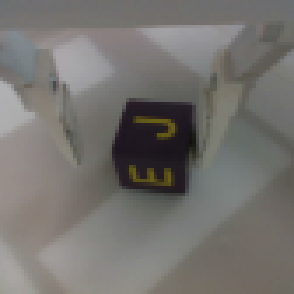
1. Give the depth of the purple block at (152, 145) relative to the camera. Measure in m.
0.179 metres
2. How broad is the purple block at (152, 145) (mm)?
36 millimetres
